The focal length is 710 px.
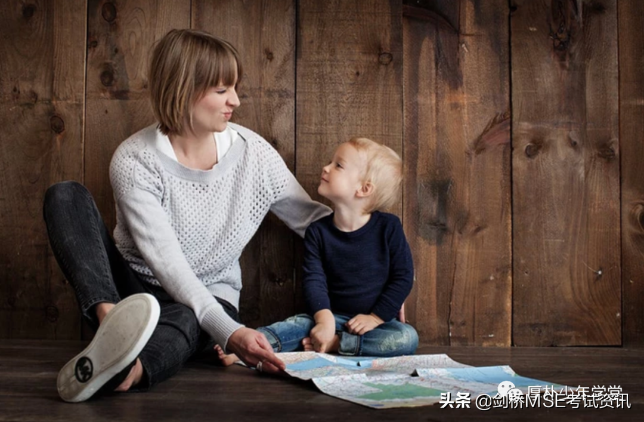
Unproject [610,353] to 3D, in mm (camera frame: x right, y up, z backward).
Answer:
(717, -353, -1754)

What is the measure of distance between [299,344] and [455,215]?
1.81 feet

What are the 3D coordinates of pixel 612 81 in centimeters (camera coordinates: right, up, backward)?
(77, 34, -188)

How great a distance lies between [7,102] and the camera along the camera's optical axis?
1907 millimetres

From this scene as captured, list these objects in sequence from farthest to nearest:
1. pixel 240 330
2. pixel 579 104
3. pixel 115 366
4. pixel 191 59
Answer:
pixel 579 104, pixel 191 59, pixel 240 330, pixel 115 366

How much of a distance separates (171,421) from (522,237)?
1145 mm

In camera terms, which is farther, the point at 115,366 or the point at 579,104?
the point at 579,104

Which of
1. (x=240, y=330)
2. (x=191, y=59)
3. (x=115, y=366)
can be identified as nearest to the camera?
(x=115, y=366)

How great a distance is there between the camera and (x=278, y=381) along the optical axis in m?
1.34

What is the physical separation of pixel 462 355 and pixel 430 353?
0.25ft

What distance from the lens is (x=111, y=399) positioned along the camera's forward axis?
1.17 m

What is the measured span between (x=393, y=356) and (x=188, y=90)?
0.77m

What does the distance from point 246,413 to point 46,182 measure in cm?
109

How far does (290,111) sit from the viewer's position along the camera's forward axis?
1891 mm

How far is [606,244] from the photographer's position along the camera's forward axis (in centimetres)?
187

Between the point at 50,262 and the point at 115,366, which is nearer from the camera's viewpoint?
the point at 115,366

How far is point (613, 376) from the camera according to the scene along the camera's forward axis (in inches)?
55.7

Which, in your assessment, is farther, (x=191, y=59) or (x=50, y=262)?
(x=50, y=262)

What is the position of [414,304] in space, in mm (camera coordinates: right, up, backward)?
(247, -247, -1875)

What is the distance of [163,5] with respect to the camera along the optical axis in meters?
1.89

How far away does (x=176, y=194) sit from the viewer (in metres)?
1.63

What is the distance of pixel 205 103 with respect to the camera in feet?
5.26

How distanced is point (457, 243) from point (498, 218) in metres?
0.13
